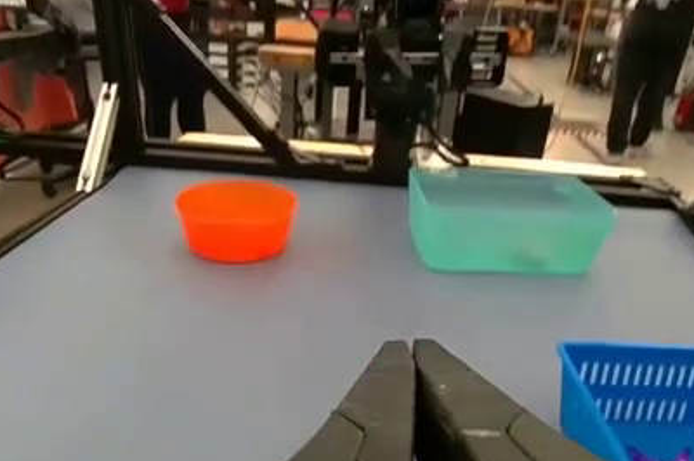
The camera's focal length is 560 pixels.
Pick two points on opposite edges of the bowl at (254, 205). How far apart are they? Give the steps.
Physical size ~ 9.9 cm
Edges: (183, 221), (290, 221)
Size in the image = 290 - 183 = 107 px
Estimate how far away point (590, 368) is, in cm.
33.9
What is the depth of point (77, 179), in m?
0.711
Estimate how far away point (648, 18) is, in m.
3.020
